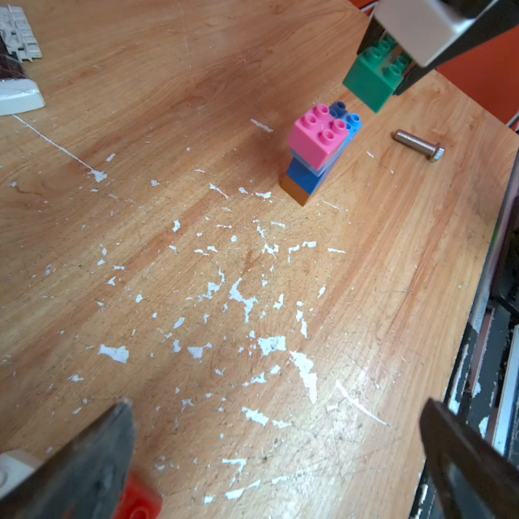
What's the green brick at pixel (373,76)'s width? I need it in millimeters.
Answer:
27 millimeters
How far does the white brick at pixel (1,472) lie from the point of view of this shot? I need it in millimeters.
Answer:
145 millimeters
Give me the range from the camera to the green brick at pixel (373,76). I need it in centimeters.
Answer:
15.8 centimeters
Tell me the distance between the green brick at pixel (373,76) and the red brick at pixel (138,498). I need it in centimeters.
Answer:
24.7 centimeters
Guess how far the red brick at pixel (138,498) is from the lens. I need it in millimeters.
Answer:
155 millimeters
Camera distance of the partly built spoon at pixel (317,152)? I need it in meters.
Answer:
0.217 meters
